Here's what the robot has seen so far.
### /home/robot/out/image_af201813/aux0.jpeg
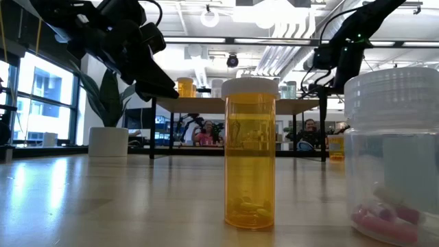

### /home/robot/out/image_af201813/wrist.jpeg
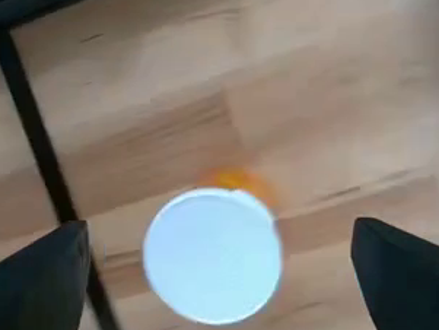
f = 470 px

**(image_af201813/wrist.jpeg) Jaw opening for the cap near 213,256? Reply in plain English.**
About 4.6 cm across.

